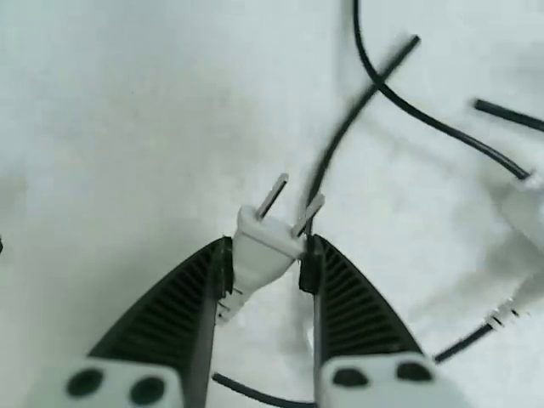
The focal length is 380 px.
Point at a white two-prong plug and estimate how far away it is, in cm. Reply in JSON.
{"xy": [257, 240], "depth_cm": 12.4}
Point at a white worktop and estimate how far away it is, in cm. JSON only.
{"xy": [128, 102], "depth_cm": 17.8}
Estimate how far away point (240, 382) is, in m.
0.18
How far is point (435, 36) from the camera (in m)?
0.17
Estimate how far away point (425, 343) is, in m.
0.18
